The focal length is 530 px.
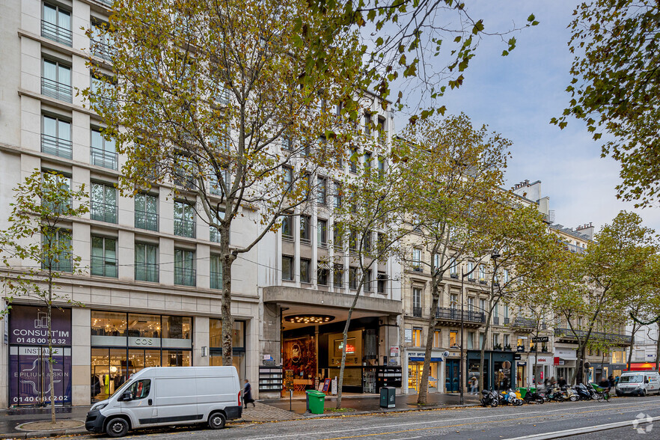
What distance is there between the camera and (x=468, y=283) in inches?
1845

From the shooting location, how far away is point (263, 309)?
103 ft

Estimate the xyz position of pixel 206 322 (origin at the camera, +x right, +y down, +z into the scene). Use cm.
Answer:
(-668, 558, 2892)

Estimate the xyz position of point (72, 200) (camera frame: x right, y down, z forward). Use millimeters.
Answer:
(-12033, -891, 24875)

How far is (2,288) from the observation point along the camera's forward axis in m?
21.7

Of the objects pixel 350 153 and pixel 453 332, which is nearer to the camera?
pixel 350 153

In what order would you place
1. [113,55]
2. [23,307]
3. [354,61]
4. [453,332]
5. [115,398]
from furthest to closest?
[453,332], [23,307], [113,55], [115,398], [354,61]

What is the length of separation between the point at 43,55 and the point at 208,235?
11739mm

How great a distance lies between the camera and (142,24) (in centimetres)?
1873

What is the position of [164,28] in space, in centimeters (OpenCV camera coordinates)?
(-589, -682, 1892)

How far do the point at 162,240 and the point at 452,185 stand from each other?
15836 mm

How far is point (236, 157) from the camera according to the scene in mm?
20344

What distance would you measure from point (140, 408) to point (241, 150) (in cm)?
972

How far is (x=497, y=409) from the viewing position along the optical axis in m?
26.5

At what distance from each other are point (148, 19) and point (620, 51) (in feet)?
49.8

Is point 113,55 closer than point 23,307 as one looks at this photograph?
Yes

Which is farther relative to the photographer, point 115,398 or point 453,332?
point 453,332

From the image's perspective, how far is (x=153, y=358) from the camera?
26969mm

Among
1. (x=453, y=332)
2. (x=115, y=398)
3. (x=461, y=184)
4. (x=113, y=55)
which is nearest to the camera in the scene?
(x=115, y=398)

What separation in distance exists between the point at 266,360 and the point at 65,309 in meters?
11.2

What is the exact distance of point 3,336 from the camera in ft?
71.6

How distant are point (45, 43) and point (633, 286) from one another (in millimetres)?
45133

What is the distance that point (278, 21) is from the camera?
19844 millimetres
